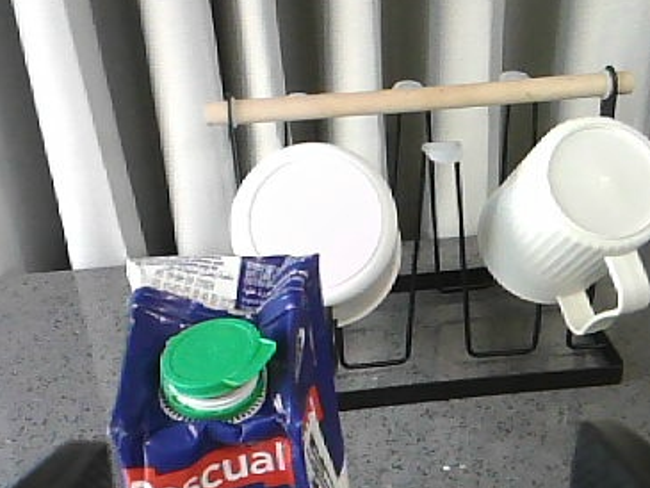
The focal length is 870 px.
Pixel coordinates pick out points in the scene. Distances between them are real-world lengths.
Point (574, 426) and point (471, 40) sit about 0.268 metres from each other.
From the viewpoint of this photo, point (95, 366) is 0.583 metres away.
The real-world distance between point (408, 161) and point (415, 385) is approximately 0.180 metres.
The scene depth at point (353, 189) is 0.434 metres.
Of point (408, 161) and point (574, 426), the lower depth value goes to point (574, 426).
